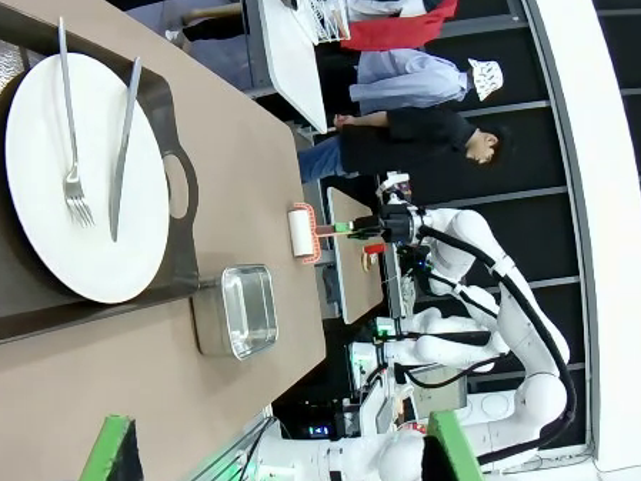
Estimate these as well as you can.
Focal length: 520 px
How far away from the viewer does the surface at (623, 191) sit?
Somewhere near 4.10 m.
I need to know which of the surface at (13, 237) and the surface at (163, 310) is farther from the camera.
It's the surface at (163, 310).
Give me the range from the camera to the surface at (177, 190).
It's 0.68 m away.
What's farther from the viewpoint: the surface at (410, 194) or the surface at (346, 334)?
The surface at (410, 194), I'd say.
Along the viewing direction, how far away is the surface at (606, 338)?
About 4.19 m.
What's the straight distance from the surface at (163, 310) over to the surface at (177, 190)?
0.17 m or so.
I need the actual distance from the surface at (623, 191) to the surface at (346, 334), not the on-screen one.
I'd say 3.36 m.
